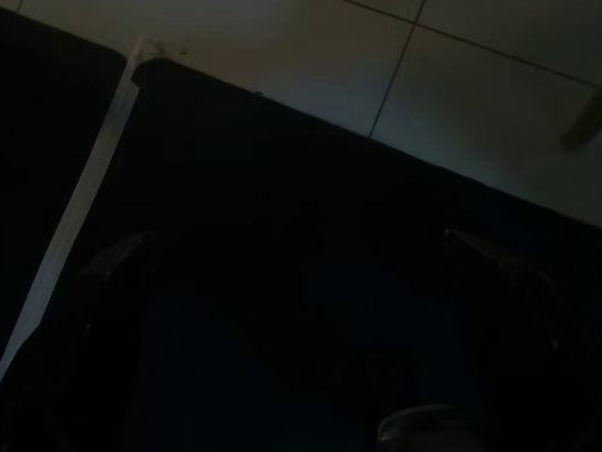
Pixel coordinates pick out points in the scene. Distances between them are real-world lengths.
A straight line from the spot at pixel x=106, y=99 to the spot at pixel x=86, y=167 would be 5 cm long.
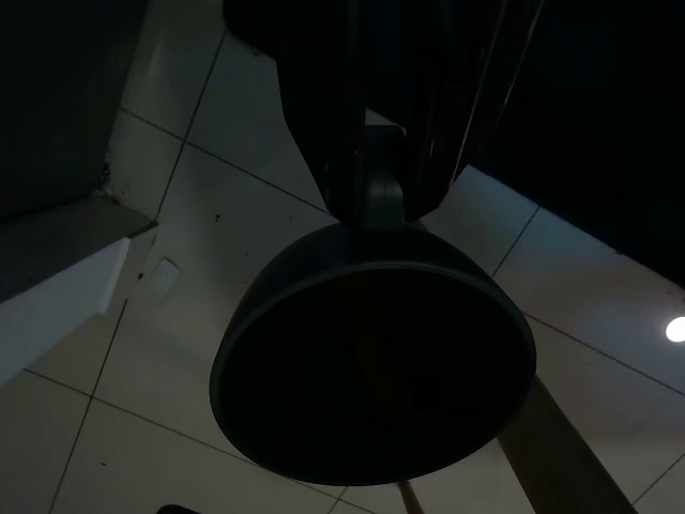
A straight line from the spot at pixel x=358, y=154 to the spot at pixel x=427, y=233 would be 3 cm long.
